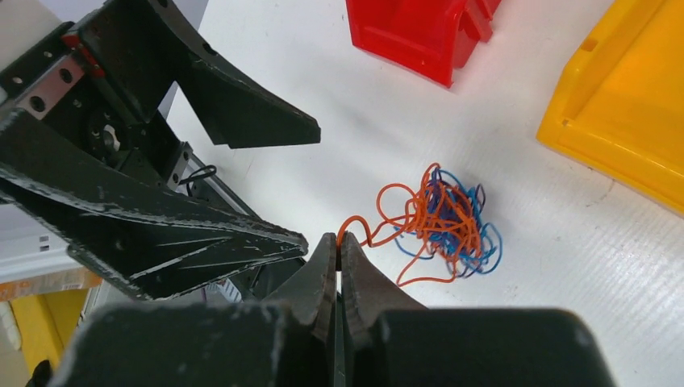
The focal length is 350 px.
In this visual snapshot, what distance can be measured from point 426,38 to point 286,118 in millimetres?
203

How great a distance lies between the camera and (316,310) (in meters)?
0.07

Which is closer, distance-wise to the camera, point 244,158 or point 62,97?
point 62,97

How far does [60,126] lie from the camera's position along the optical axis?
0.496 ft

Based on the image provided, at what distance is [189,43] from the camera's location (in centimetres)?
20.1

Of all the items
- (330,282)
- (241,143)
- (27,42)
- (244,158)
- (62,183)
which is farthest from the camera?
(244,158)

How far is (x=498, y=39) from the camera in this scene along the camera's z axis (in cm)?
31.2

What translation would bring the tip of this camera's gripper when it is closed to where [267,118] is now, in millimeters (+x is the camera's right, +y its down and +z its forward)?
(-48, -69, 78)

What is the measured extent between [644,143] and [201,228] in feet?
0.99

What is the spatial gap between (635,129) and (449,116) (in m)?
0.14

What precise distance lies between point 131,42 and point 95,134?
0.169ft

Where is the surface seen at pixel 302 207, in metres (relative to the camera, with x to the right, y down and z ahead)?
(-0.049, 0.014, 0.434)

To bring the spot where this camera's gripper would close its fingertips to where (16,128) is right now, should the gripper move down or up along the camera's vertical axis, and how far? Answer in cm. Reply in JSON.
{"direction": "up", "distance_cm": 4.0}

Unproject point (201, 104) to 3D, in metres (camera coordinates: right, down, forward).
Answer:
(-0.091, -0.060, 0.224)

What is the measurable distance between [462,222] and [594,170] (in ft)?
0.35

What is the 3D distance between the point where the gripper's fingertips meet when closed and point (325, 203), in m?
0.27

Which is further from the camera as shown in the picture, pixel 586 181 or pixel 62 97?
pixel 586 181

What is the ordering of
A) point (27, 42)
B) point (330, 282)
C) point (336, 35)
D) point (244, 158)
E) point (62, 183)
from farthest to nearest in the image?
point (244, 158)
point (336, 35)
point (27, 42)
point (62, 183)
point (330, 282)

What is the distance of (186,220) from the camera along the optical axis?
0.15 metres

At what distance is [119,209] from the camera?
12.9 centimetres

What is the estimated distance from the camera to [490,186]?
31.0 cm

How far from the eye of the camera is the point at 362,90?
391mm

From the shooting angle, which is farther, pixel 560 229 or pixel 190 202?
pixel 560 229

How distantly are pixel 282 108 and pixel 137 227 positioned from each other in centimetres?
11.1

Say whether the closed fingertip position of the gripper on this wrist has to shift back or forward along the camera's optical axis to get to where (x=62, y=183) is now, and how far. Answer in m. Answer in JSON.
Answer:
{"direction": "back", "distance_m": 0.032}

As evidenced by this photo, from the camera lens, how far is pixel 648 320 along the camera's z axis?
246 mm

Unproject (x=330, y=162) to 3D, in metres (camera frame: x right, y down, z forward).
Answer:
(-0.014, -0.040, 0.412)
